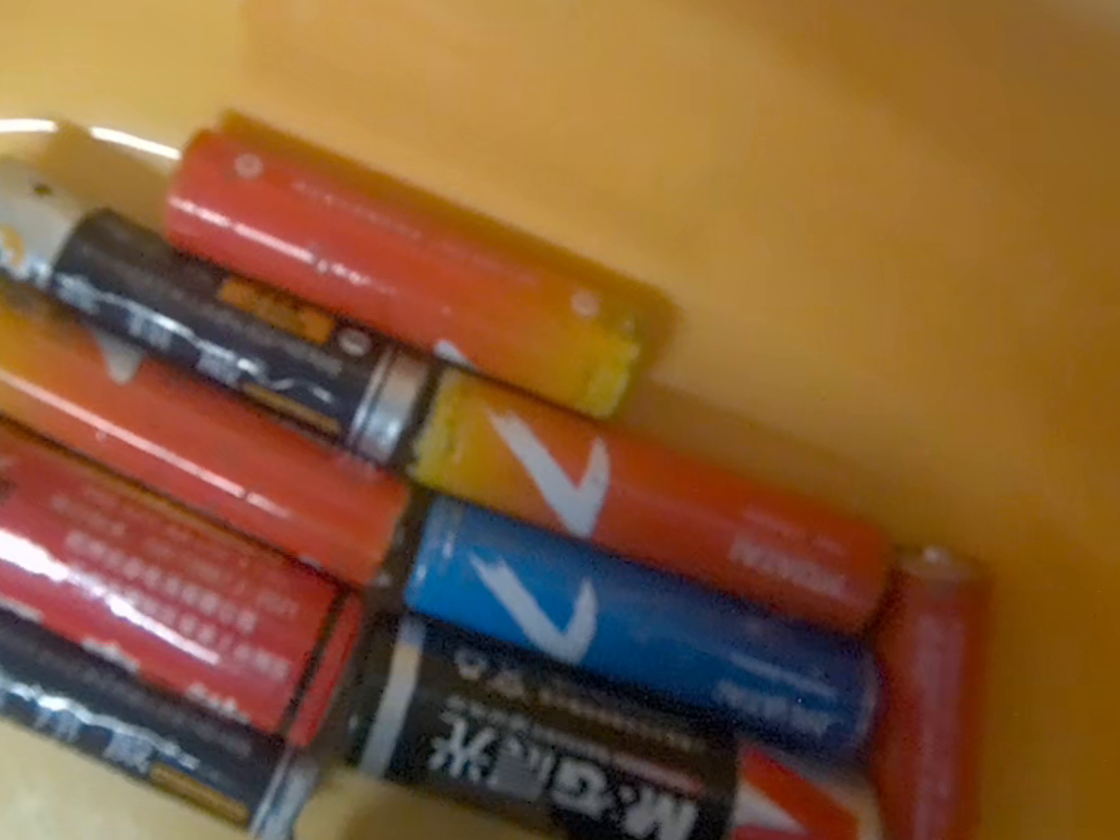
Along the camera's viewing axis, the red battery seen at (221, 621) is 8.6 centimeters out.
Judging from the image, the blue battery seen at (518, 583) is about 4.3 centimeters long.
